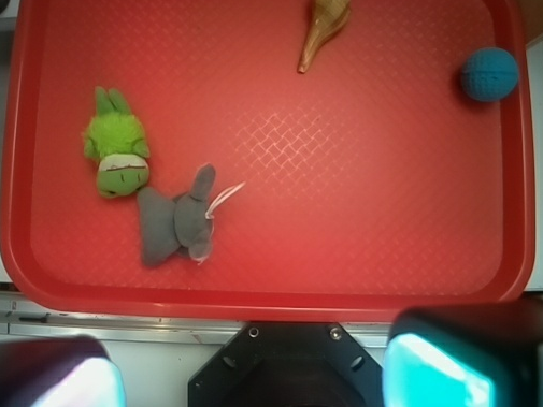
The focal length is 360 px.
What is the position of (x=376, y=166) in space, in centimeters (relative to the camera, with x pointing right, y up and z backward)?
(8.0, 2.8, -27.4)

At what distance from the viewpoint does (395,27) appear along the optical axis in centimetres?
28.5

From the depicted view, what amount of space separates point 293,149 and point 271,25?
0.331 ft

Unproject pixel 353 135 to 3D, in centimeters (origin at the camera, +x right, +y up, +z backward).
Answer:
(6.2, 5.2, -27.5)

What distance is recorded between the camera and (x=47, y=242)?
0.841 feet

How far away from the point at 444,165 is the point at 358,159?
2.67 inches

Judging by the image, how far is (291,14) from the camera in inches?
11.07

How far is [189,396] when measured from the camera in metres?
0.242

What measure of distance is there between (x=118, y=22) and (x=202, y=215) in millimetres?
177

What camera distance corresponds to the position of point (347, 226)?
26.8 cm

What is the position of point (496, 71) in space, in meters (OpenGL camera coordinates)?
(0.166, 0.098, -0.260)

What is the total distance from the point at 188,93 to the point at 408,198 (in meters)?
0.185

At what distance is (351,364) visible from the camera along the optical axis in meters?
0.250

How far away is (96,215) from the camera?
26.0 centimetres

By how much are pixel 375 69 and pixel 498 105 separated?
10.4cm

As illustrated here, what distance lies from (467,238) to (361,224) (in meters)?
0.084

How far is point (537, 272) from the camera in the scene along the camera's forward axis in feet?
0.917

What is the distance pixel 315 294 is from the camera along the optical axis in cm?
26.3
